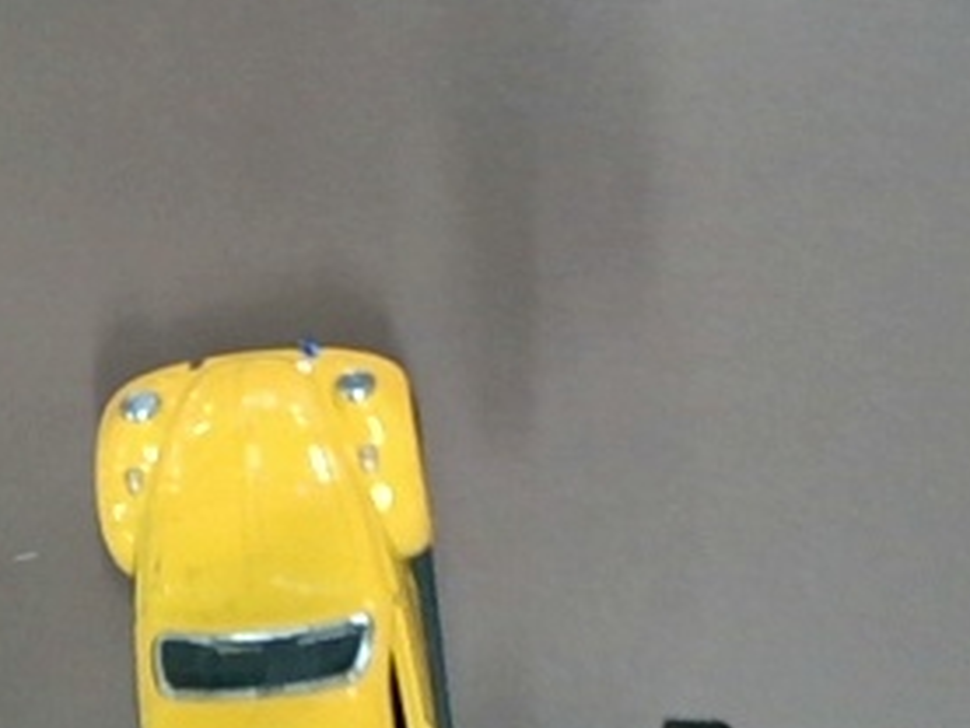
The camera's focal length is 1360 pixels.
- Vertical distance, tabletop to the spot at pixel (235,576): 27 millimetres
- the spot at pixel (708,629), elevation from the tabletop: 0 millimetres
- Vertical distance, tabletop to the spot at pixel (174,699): 32 millimetres
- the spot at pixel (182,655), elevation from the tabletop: 31 millimetres
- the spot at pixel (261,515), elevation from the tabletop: 25 millimetres
